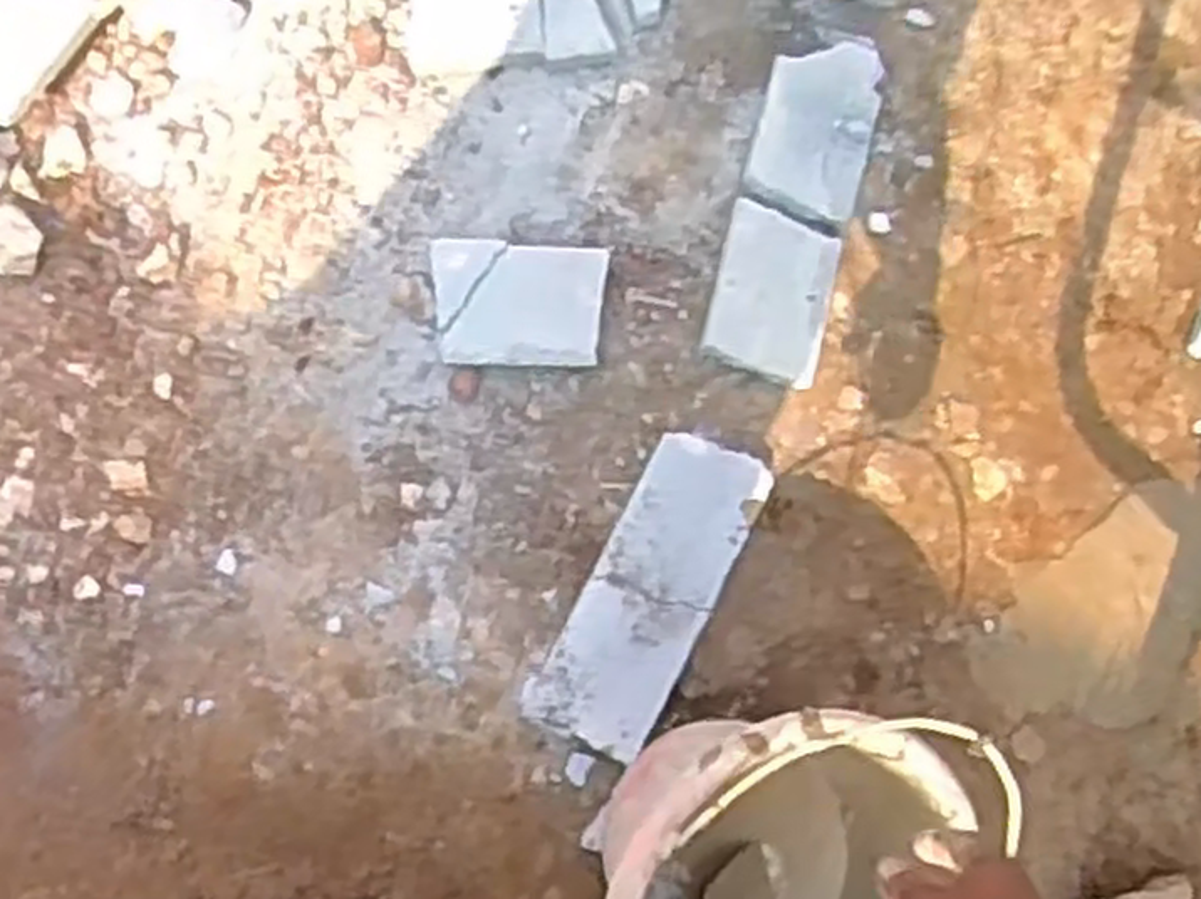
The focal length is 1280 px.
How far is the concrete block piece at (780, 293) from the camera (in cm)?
112.4
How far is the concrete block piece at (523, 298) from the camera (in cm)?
108.7
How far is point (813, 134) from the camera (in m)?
1.139
